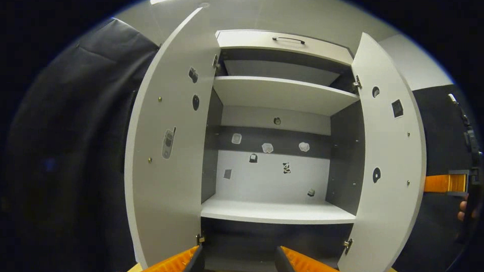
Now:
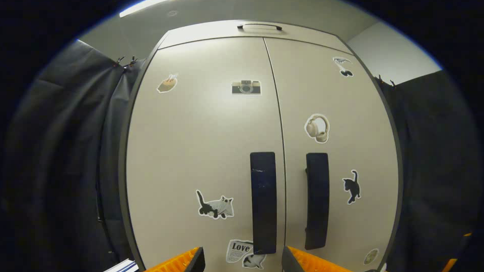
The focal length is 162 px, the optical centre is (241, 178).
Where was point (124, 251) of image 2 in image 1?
hidden
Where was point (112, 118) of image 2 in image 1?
hidden
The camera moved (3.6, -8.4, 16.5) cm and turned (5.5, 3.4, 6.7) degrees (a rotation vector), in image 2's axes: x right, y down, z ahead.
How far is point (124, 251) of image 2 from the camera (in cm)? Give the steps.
Same point in image 1: hidden, so can't triangulate
Estimated depth ≈ 50.9 cm
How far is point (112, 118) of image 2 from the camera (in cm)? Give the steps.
Same point in image 1: hidden, so can't triangulate
Estimated depth ≈ 50.5 cm
